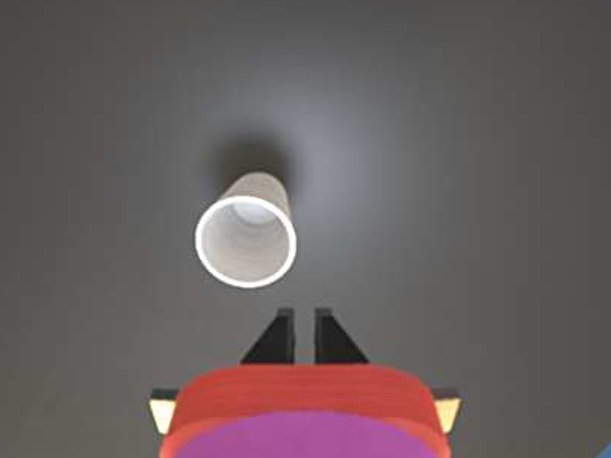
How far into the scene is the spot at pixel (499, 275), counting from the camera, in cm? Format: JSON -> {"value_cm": 46.9}
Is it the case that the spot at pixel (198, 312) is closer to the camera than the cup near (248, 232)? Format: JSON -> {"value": false}
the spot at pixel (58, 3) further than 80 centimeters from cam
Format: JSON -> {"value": false}
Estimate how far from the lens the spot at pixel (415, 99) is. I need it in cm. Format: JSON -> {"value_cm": 39.3}
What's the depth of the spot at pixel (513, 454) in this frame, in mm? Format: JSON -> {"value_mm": 610}
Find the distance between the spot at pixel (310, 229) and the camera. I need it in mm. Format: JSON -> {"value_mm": 449}
